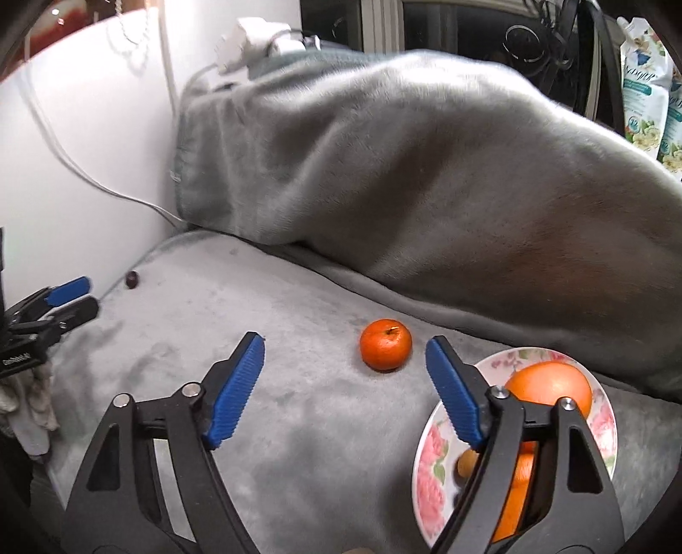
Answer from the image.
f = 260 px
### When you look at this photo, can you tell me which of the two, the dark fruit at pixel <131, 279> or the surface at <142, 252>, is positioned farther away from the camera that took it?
The surface at <142, 252>, I'd say.

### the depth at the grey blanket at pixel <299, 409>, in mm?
Roughly 176mm.

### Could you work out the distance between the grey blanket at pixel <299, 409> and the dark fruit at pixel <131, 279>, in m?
Roughly 0.290m.

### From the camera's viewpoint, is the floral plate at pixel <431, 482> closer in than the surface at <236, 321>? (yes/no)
yes

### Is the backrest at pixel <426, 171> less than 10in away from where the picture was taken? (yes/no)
yes

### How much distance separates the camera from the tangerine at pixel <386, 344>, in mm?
It's about 184mm away.

